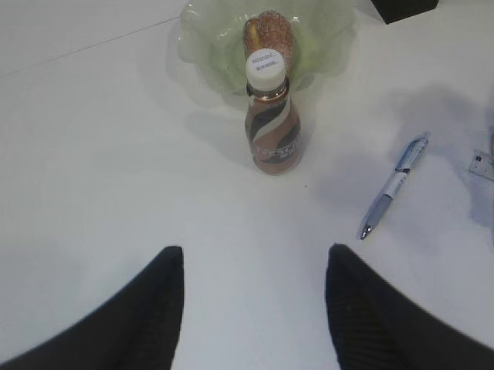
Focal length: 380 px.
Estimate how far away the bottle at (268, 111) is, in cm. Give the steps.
Physical span ≈ 4.7 cm
Endpoints: (248, 111), (296, 111)
Span in pixels = 296 − 248 = 48 px
Distance = focal length × physical span / span in pixels = 380 × 4.7 / 48 = 37.2 cm
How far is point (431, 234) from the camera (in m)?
0.389
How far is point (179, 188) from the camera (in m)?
0.447
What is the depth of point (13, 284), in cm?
42.6
